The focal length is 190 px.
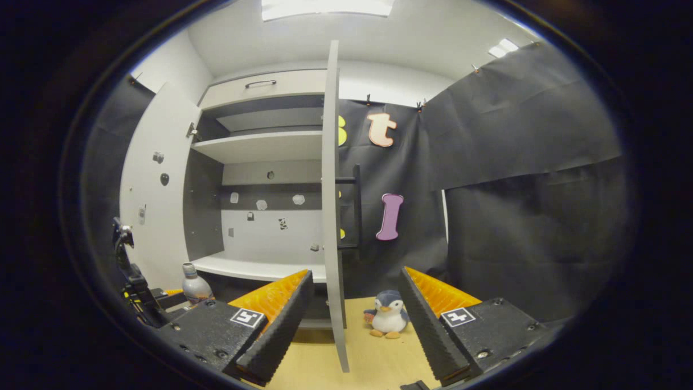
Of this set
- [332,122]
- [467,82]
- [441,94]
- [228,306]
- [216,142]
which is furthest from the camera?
[441,94]

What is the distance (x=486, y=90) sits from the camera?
0.58m

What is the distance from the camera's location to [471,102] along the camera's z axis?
0.71 m

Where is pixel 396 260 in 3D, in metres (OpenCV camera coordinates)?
(0.321, 0.485, 1.092)

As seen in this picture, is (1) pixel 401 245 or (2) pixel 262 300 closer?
(2) pixel 262 300

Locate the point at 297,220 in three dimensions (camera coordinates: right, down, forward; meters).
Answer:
(-0.207, 0.122, 0.744)

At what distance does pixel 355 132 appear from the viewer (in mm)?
1131

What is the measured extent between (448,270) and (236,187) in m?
1.30

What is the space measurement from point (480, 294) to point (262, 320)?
107.1cm

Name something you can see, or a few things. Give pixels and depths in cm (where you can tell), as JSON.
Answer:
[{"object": "bottle", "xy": [194, 284]}, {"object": "penguin plush", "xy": [388, 315], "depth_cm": 53.7}, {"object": "black handle", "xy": [356, 206]}]

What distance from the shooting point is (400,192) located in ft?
3.67

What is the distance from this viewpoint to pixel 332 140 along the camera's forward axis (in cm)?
22.1

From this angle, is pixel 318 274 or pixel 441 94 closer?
pixel 318 274

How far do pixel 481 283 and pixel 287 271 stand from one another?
92.9 centimetres

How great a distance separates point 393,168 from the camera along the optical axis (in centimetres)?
112.8

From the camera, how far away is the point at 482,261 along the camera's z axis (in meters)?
0.68

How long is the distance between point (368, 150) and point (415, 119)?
50.3cm

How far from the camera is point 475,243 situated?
0.74 m
